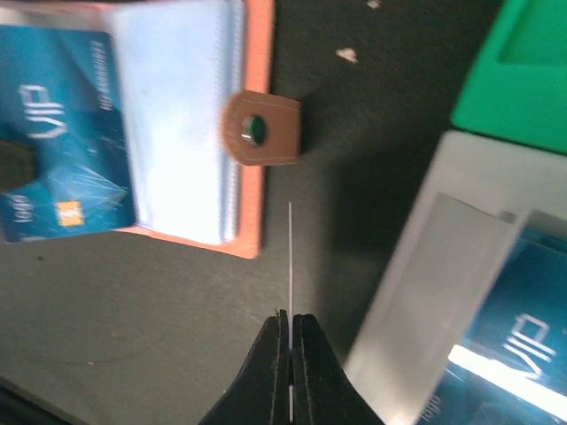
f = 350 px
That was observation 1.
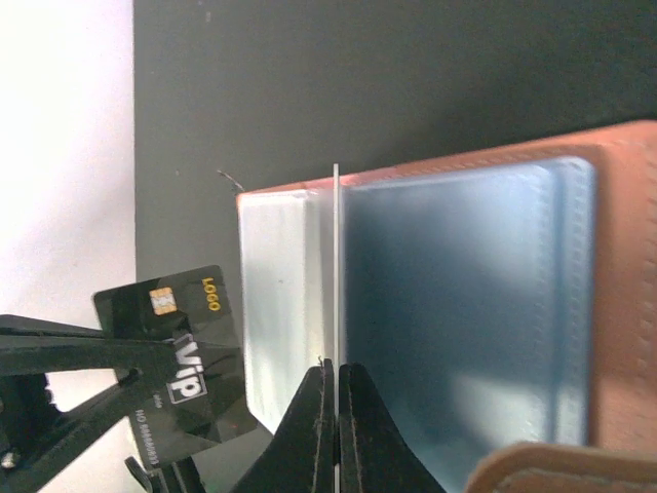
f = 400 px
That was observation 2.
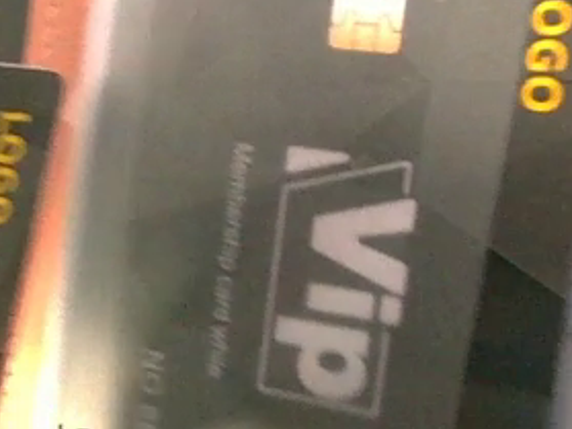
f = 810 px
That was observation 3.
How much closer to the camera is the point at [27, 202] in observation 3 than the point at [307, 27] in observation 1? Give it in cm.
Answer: 2.2 centimetres.
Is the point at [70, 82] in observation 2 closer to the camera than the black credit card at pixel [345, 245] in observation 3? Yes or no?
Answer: No.
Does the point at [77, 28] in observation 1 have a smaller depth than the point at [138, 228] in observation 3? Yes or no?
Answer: No.
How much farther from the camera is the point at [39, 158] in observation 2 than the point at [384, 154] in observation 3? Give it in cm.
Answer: 37.8 centimetres.
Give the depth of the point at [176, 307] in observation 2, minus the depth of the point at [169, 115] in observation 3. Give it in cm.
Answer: 7.3 centimetres.
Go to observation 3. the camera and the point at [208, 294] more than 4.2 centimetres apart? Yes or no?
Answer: Yes.
